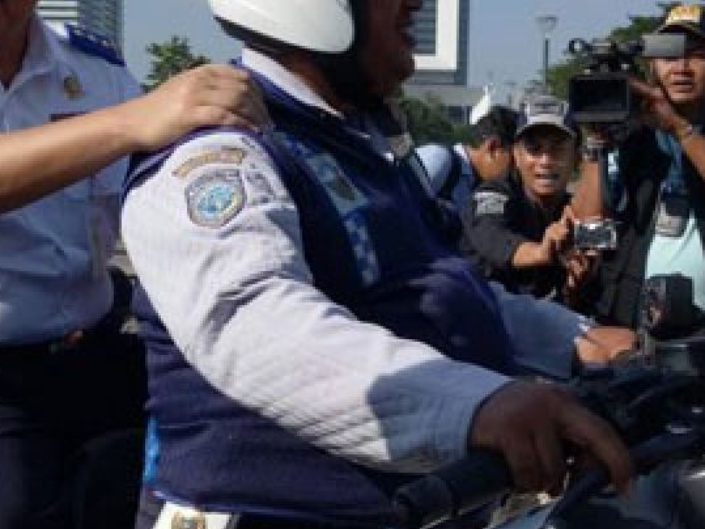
Input: quick check: the video camera near (614, 75) or pixel (219, 324) closer to cam?
Output: pixel (219, 324)
Input: whether pixel (75, 91) is farther from the viewer than pixel (683, 45)
Return a boolean.
Output: false
Input: Give me the range from the camera to pixel (283, 494). (Unit: centimetres)
Output: 174 cm
Input: How far would I have to move to get from pixel (219, 324) to the video camera near (614, 75) in a straight line in centimetres?
Output: 178 cm
Input: dist pixel (75, 91) to pixel (683, 45) in centimetres?
Output: 133 cm
